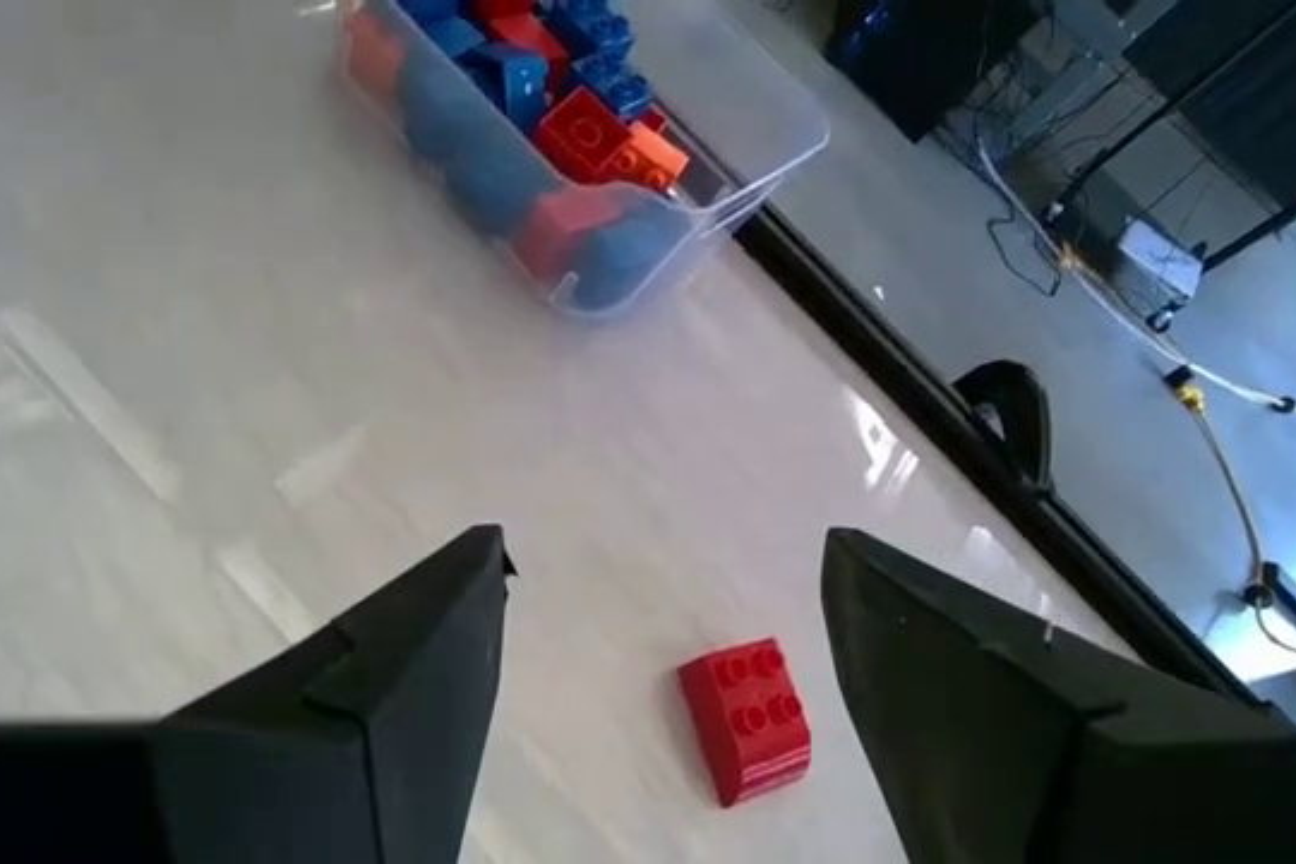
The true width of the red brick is 3.8 centimetres.
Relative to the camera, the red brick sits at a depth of 26.0 centimetres.
